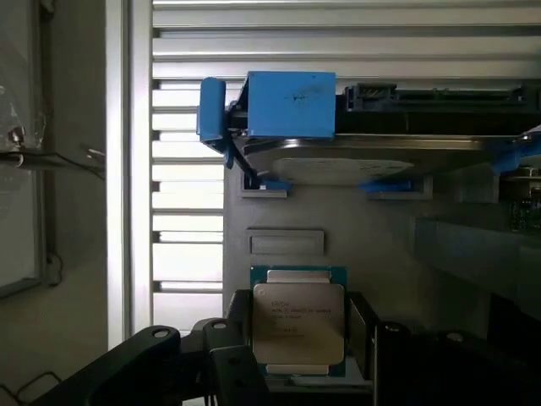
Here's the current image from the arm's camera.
**Question:** i need the depth for the drive at pixel 355,156
Reply in plain English.
**Answer:** The depth is 12.2 cm.

**Question:** Tell me the distance between the camera and the cpu at pixel 297,325. Reply in plain English.
**Answer:** I'd estimate 13.7 cm.

**Question:** Could you check if the spot at 242,353 is closer to the camera than 20 cm? Yes or no?
**Answer:** Yes.

